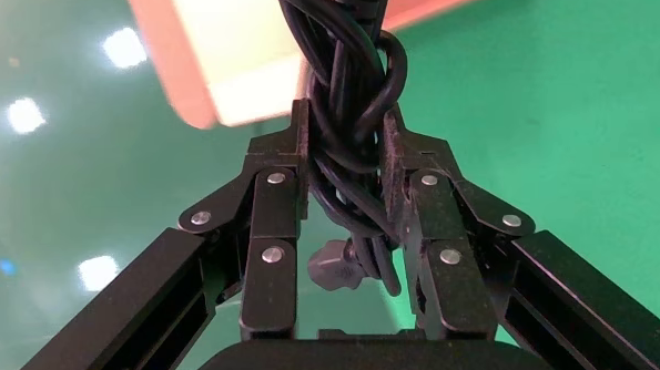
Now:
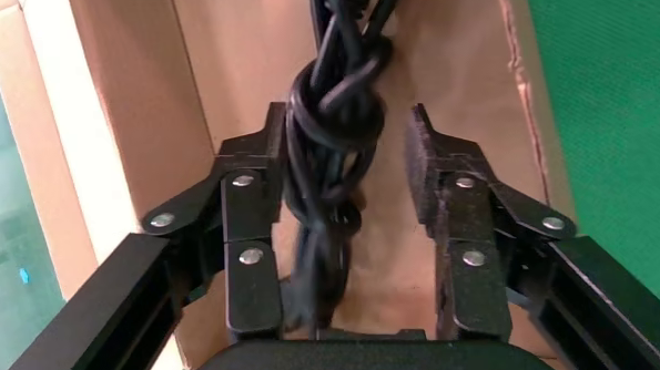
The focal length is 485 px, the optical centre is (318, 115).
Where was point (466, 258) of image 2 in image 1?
on the gripper
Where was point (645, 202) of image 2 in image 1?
out of view
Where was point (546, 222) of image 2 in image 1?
on the gripper
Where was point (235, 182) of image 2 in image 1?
on the gripper
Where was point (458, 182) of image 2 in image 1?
on the gripper
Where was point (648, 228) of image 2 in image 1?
out of view
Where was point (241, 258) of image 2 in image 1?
on the gripper
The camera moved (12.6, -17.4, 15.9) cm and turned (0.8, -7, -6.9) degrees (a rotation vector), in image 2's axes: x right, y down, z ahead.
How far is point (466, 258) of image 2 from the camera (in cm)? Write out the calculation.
Same point in image 1: it moves with the camera, so can't triangulate
Depth ~ 9.6 cm
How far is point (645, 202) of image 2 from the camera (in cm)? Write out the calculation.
Same point in image 1: out of view, so can't triangulate
Depth ~ 15.5 cm
